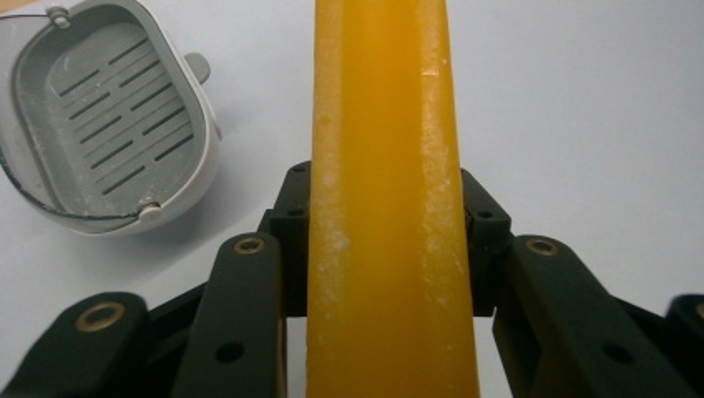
For this image, determine the depth of the grey-white soap dish at (107, 125).
a: 3.0 cm b: 5.6 cm c: 10.1 cm d: 18.4 cm
d
State how much farther from the camera the spot at (279, 178) is than the spot at (412, 55).
a: 13.4 cm b: 7.5 cm c: 24.2 cm d: 4.1 cm
a
what is distance of the soap bar at (382, 199) to the camera
a: 7.5 cm b: 13.3 cm
a
What is the depth value of the spot at (552, 269)?
a: 14.1 cm b: 6.9 cm
b
Report the depth value at the spot at (435, 72).
a: 8.4 cm b: 12.4 cm c: 5.6 cm
a
